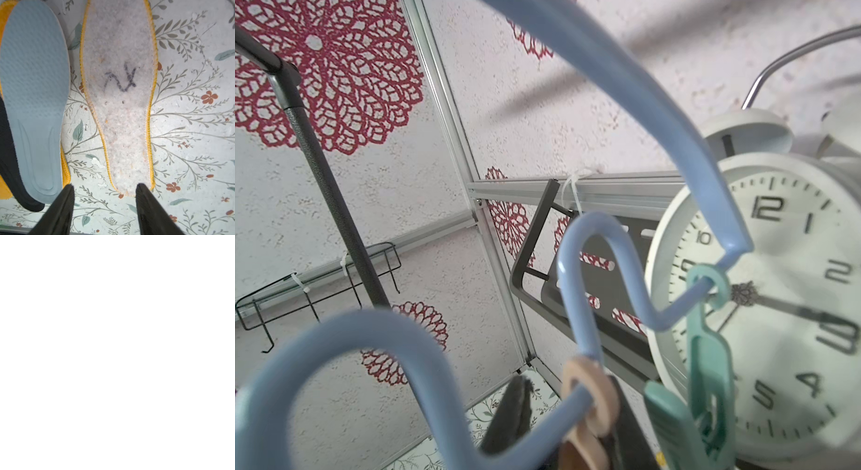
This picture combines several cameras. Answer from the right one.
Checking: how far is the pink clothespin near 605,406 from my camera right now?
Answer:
Close to 7.7 centimeters.
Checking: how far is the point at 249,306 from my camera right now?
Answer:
Close to 56.6 centimeters.
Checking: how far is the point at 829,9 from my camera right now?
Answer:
Close to 13.6 centimeters.
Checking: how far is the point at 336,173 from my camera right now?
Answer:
Close to 62.0 centimeters.
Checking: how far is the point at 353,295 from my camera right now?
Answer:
Close to 64.5 centimeters.
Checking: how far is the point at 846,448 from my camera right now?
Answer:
Close to 8.0 centimeters.
